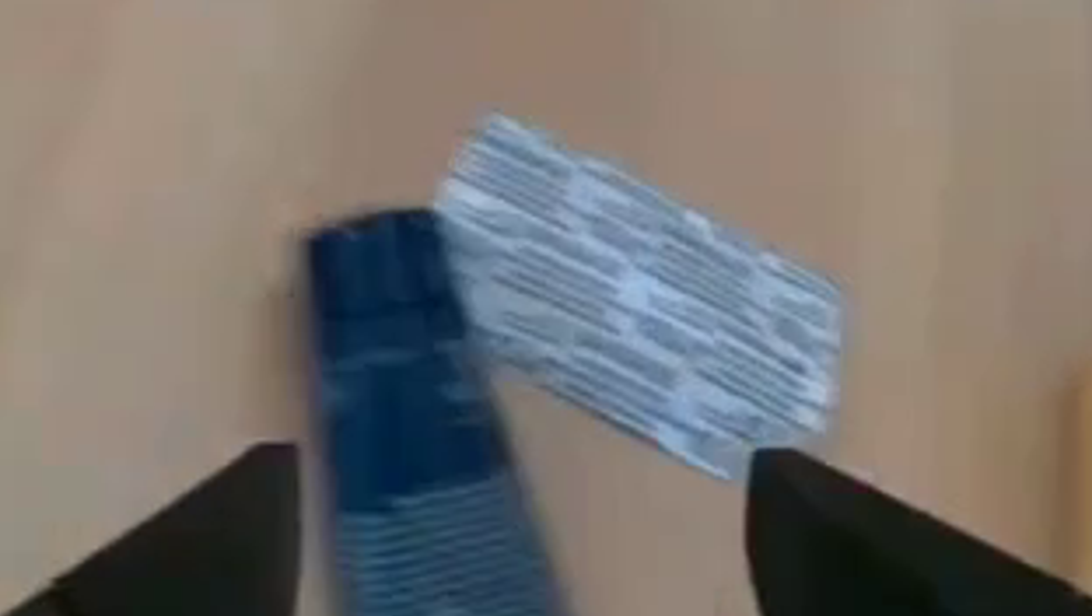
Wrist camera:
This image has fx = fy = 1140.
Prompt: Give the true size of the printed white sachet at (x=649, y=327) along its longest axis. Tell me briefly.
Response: That's around 4 in.

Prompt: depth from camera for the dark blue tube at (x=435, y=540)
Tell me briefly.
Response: Approximately 8 in.

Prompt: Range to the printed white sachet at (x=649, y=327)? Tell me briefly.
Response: 9 in, roughly.

